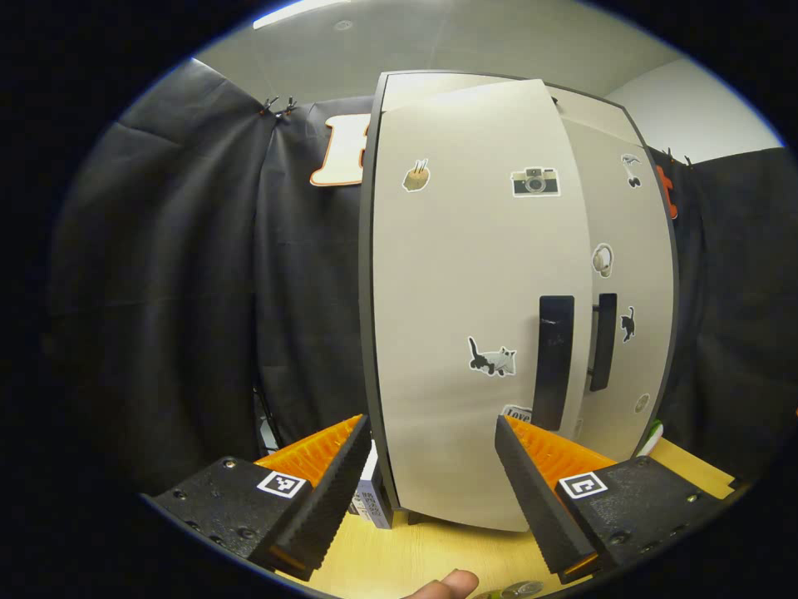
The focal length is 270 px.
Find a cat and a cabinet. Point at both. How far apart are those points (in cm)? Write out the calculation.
Cat: pixel (491, 358), depth ≈ 26.8 cm
Cabinet: pixel (517, 290), depth ≈ 25.4 cm
Offset in the image plane ≈ 8.2 cm
Depth offset = 26.8 − 25.4 = 1.4 cm
Straight-line distance = √(offset in the image plane² + depth offset²) = √(8.2² + 1.4²) = 8.3 cm
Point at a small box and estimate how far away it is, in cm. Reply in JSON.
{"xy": [372, 497], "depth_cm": 36.2}
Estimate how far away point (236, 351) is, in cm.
50.4
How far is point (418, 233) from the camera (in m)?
0.281
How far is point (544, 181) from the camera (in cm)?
23.1
